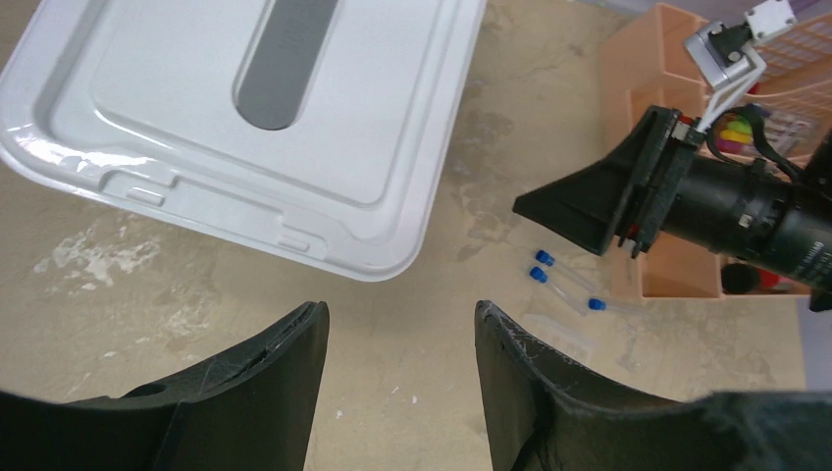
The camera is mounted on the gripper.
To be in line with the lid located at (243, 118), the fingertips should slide eighty-six millimetres left.
